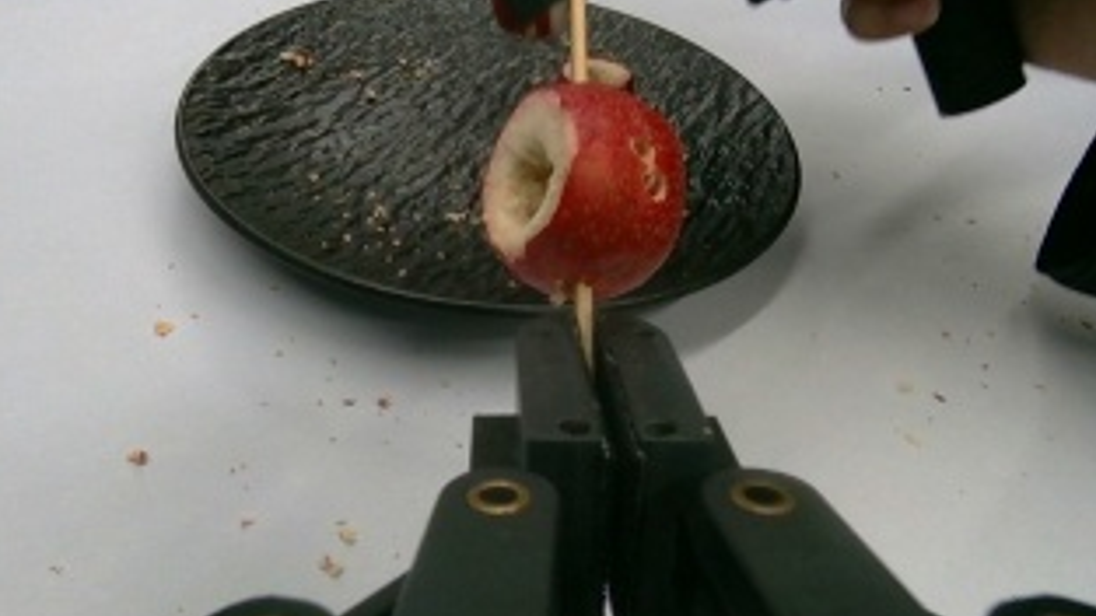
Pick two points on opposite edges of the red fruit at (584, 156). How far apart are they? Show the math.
Physical span ≈ 2.4 cm
Opposite edges: (584, 85), (584, 281)
Span in pixels = 281 − 85 = 196 px
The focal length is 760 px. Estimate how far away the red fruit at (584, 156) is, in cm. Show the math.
Depth = focal length × physical span / span in pixels = 760 × 2.4 / 196 = 9.3 cm
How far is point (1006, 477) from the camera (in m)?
0.196
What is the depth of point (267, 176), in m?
0.230
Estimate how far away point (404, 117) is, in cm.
27.7
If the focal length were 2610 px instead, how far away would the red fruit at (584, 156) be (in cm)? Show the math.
Depth = focal length × physical span / span in pixels = 2610 × 2.4 / 196 = 32.0 cm
